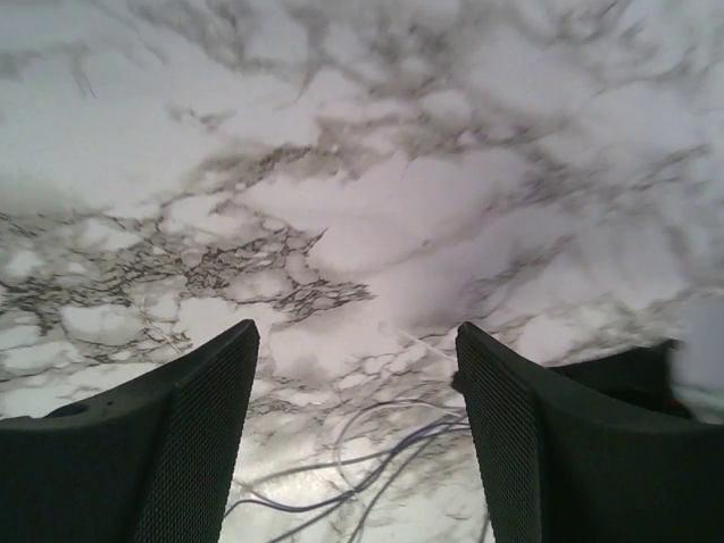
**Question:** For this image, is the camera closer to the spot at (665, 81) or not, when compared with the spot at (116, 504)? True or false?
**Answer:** False

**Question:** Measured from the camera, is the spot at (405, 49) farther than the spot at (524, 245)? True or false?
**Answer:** False

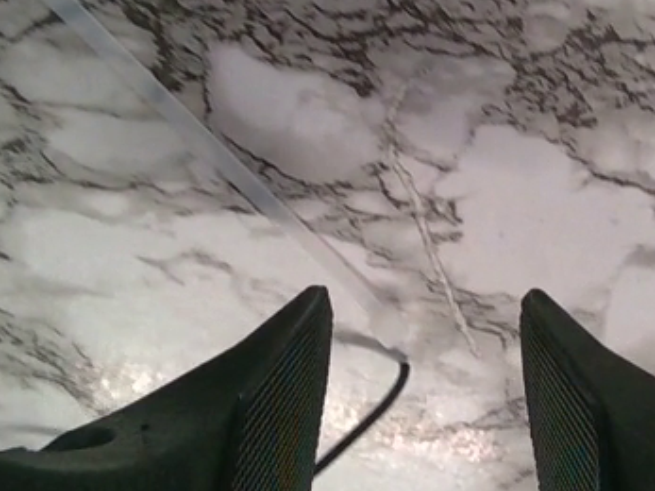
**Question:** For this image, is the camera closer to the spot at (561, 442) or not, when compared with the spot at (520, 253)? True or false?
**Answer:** True

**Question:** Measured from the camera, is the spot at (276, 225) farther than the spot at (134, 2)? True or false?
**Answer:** True

